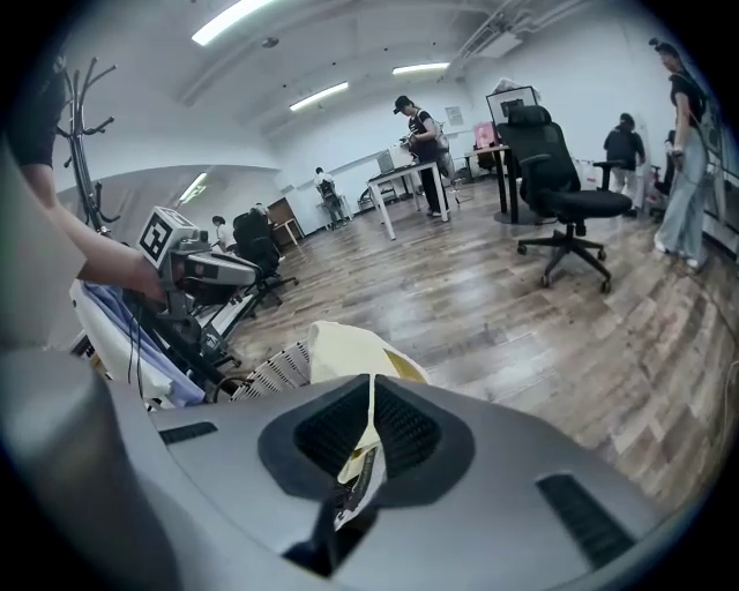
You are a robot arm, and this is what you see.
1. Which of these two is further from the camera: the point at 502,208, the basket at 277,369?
The point at 502,208.
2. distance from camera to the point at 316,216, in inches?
191.4in from the camera.
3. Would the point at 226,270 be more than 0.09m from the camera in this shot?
yes
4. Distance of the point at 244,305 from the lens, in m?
I'd say 1.995m.
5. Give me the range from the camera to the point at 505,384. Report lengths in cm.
About 48.9cm.
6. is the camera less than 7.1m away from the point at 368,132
yes
